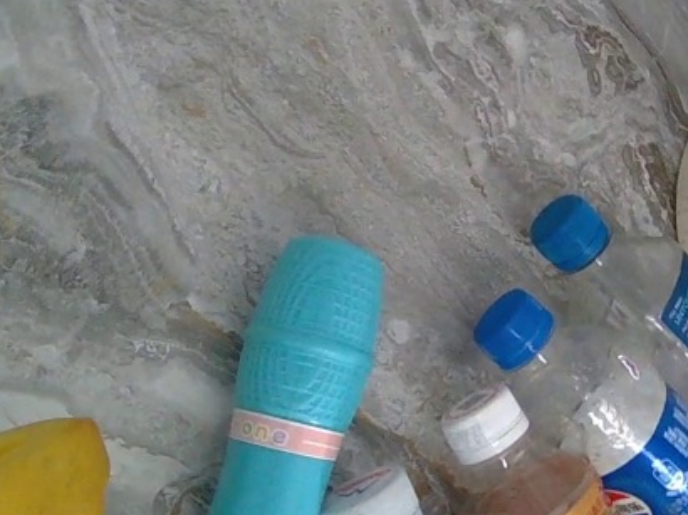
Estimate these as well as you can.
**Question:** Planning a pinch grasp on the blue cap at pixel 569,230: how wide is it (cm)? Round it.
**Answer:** 3 cm

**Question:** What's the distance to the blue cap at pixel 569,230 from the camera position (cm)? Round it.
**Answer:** 28 cm

